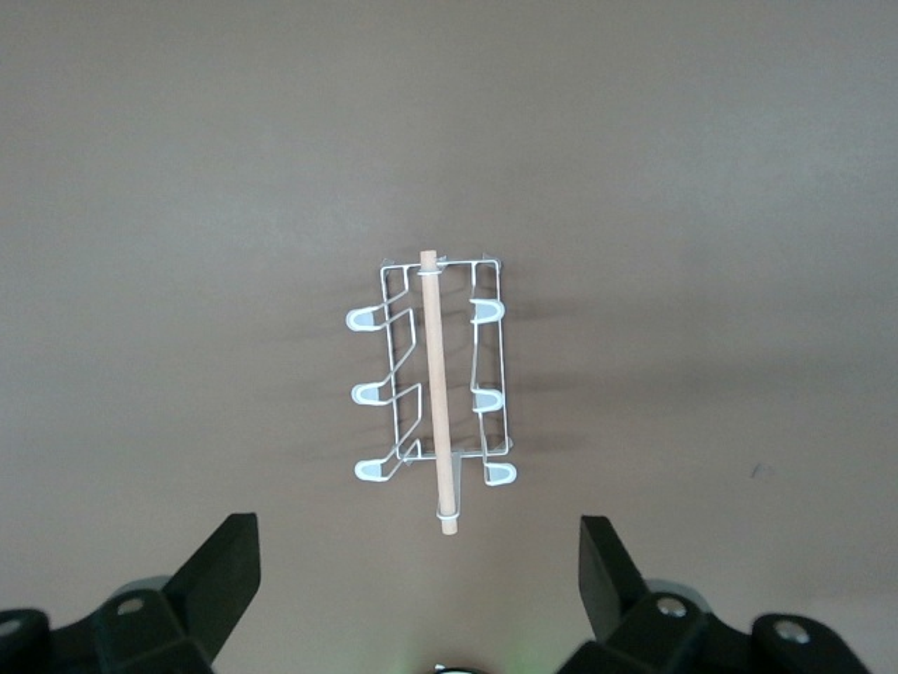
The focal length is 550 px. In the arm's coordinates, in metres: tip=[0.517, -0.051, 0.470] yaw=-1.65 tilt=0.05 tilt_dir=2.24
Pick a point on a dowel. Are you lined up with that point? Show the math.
Dowel: pixel (428, 256)
Spot straight below the gripper: (460, 346)
Error right in the image ~ -0.020 m
Error up in the image ~ 0.097 m
Image right, in the arm's axes = (cos(yaw), sin(yaw)) = (cos(-1.65), sin(-1.65)) = (-0.079, -0.997)
Image up, in the arm's axes = (-sin(yaw), cos(yaw)) = (0.997, -0.079)
Move = error right * image right + error up * image up = -0.020 * (-0.079, -0.997) + 0.097 * (0.997, -0.079) = (0.098, 0.012) m
Target = tip + move = (0.517, -0.051) + (0.098, 0.012) = (0.615, -0.039) m
Distance to move = sqrt(0.098**2 + 0.012**2) = 0.099 m
Lined up (within 0.02 m)? 0.099 >= 0.02, so no
